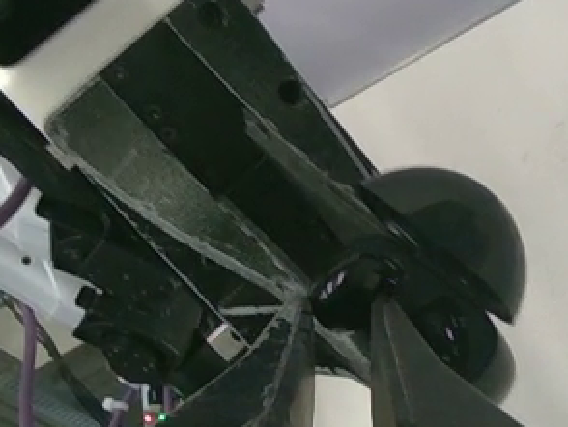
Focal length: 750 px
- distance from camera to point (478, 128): 58.4 centimeters
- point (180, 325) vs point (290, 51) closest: Point (180, 325)
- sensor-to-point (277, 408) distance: 9.1 centimeters
